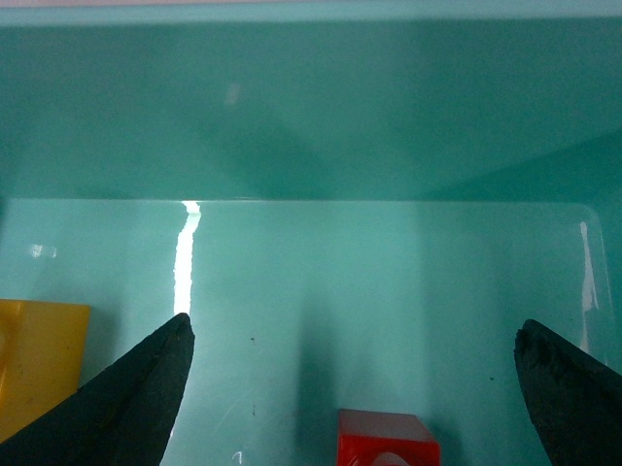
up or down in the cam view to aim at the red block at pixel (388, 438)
down
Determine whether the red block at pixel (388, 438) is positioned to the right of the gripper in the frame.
yes
